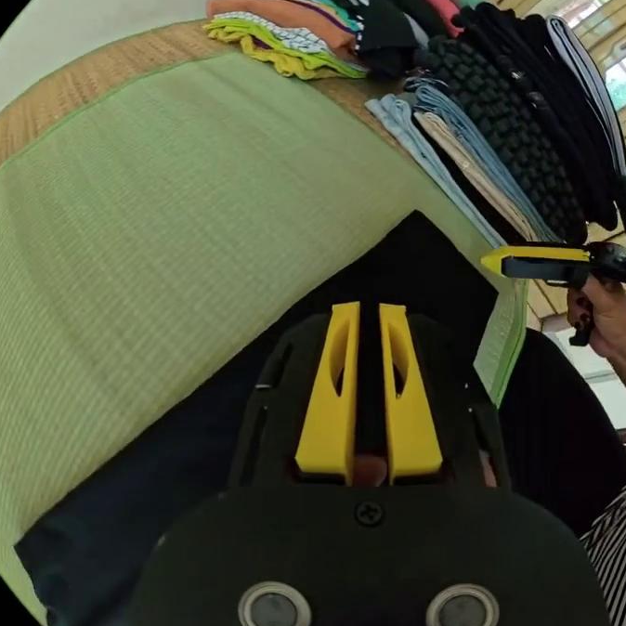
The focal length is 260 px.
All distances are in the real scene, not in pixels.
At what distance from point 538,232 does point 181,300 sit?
542mm

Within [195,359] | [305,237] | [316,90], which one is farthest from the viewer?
[316,90]

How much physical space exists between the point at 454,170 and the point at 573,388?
43.2cm

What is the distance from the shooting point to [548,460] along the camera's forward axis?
0.754ft

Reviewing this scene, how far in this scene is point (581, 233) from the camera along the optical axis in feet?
0.90

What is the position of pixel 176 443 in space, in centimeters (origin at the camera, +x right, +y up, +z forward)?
(-11.6, -10.3, 18.7)

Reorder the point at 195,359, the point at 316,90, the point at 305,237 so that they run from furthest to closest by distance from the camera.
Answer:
the point at 316,90 > the point at 305,237 > the point at 195,359

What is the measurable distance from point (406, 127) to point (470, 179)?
15.5 cm

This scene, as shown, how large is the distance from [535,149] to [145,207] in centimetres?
54.1

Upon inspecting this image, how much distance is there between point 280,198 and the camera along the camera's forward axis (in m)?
0.30

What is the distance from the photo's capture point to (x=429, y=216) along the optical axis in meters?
0.37

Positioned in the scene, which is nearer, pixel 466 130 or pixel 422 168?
pixel 466 130

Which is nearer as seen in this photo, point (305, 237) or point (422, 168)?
point (305, 237)

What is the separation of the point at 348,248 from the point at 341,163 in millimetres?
150

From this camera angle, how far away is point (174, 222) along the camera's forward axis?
10.00 inches

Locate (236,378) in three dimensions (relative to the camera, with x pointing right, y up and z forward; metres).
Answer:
(-0.067, -0.055, 0.219)

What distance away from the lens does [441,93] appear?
1.017 ft

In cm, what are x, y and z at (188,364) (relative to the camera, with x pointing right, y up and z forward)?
(-11.3, -4.5, 22.2)

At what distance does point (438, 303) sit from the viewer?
300 millimetres

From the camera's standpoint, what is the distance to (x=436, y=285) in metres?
0.31

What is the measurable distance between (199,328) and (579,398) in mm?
515

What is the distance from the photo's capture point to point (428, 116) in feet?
1.14
